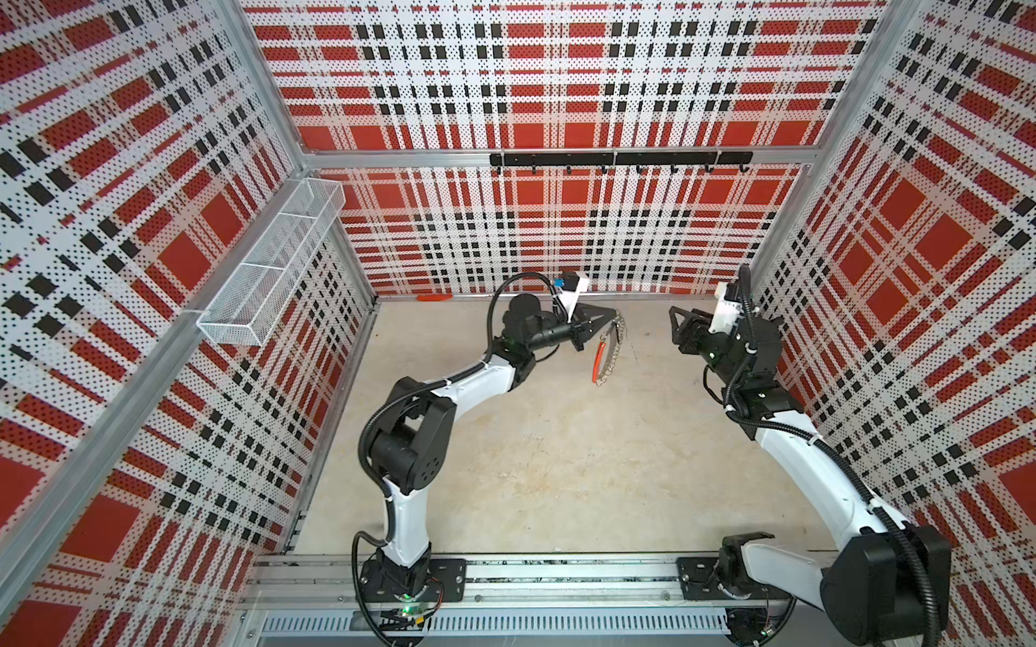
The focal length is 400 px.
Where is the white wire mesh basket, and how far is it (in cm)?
(247, 307), 70.3 cm
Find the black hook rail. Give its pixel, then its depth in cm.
(638, 159), 90.4 cm
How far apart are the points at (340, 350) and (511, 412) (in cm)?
54.3
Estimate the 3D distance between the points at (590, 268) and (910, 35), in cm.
80.9
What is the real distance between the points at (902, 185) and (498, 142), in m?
0.810
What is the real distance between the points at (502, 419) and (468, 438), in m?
0.094
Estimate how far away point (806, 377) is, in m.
0.998
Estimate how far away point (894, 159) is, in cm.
74.9
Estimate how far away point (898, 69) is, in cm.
74.5
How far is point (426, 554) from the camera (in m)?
0.670
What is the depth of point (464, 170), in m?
0.974
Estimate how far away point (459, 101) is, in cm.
84.3
